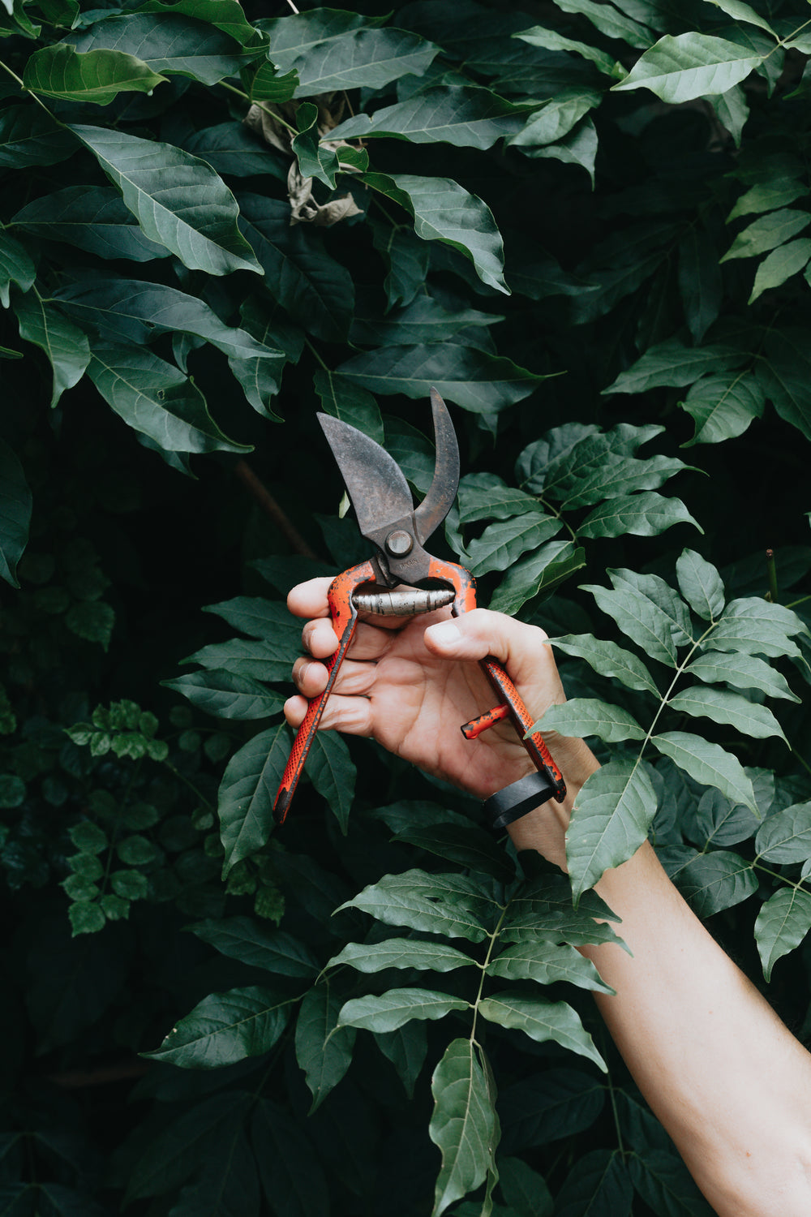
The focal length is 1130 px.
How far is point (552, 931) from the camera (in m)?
0.486
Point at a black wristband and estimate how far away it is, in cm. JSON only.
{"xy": [518, 798], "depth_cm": 53.4}
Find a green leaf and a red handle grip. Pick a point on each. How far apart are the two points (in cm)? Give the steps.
Green leaf: pixel (155, 313), depth ~ 52.5 cm
Red handle grip: pixel (335, 662), depth ~ 54.1 cm
Difference across the image ~ 18.2 cm
Depth difference = 54.1 - 52.5 = 1.6 cm
Distance = sqrt(difference across the image**2 + depth difference**2) = sqrt(18.2**2 + 1.6**2) = 18.3 cm
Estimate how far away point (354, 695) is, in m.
0.597
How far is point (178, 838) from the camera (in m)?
0.732
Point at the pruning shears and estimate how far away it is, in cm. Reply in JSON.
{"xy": [398, 574], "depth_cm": 54.5}
